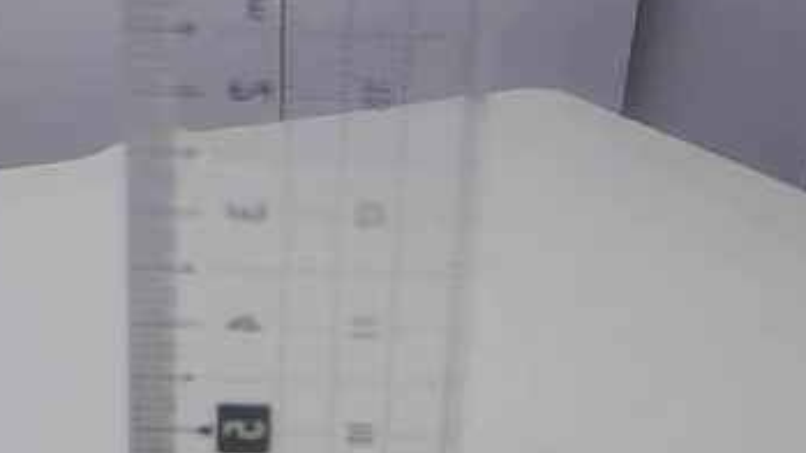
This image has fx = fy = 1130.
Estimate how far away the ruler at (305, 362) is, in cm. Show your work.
Real size ~ 3.1 cm
Endpoints: (130, 362), (453, 362)
Apparent size = 453 - 130 = 323 px
Distance from the camera = focal length * real size / apparent size = 1130 * 3.1 / 323 = 10.8 cm
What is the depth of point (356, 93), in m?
0.103
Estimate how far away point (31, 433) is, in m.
0.517
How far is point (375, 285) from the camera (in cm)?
10.7
